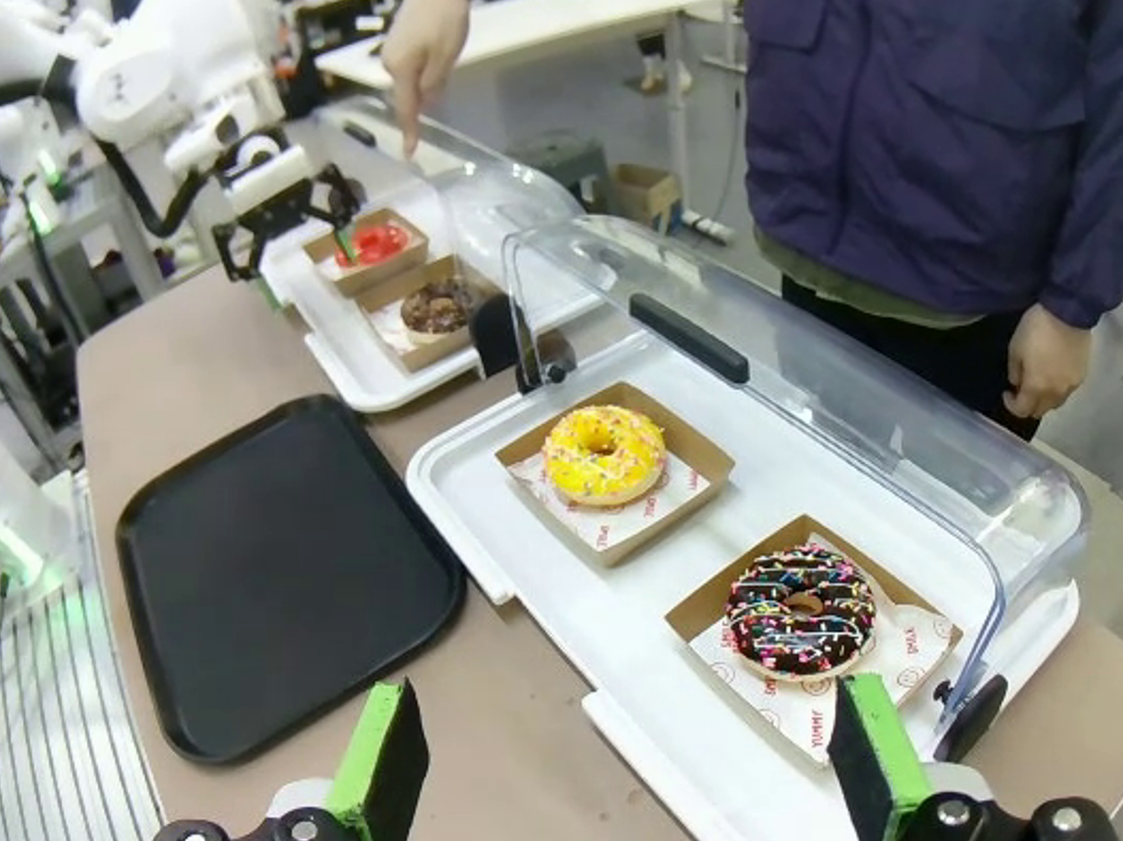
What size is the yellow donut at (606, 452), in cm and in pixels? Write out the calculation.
True size ≈ 9.1 cm
Opposite edges: (544, 456), (663, 456)
Size in the image = 663 - 544 = 119 px
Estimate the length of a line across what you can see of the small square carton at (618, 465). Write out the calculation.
True size ≈ 13.5 cm
Opposite edges: (544, 518), (682, 421)
Size in the image = √((682 - 544)² + (518 - 421)²) = 169 px
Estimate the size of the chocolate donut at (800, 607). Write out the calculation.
True size ≈ 9.0 cm
Opposite edges: (732, 633), (870, 596)
Size in the image = √((870 - 732)² + (633 - 596)²) = 143 px
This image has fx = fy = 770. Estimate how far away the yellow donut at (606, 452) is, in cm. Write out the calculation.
Depth = focal length × true size / size in the image = 770 × 9.1 / 119 = 58.9 cm
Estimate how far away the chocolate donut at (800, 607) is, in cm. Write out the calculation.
Depth = focal length × true size / size in the image = 770 × 9.0 / 143 = 48.5 cm
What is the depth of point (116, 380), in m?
0.792
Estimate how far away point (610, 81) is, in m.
2.483
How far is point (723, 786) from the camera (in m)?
0.422
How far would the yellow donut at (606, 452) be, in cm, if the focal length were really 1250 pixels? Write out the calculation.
Depth = focal length × true size / size in the image = 1250 × 9.1 / 119 = 95.6 cm
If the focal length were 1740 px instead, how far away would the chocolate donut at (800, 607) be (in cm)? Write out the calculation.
Depth = focal length × true size / size in the image = 1740 × 9.0 / 143 = 109.5 cm
